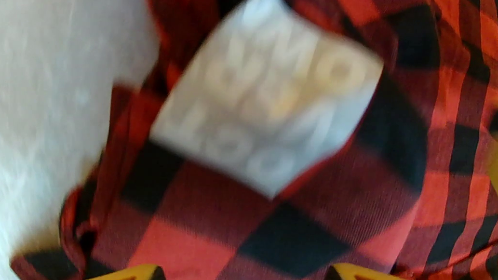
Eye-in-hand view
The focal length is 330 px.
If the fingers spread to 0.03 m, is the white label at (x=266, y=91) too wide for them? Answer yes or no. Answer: yes
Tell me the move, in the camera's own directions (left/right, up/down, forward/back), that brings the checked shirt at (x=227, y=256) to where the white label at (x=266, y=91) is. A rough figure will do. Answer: right by 0.01 m, up by 0.06 m, back by 0.03 m
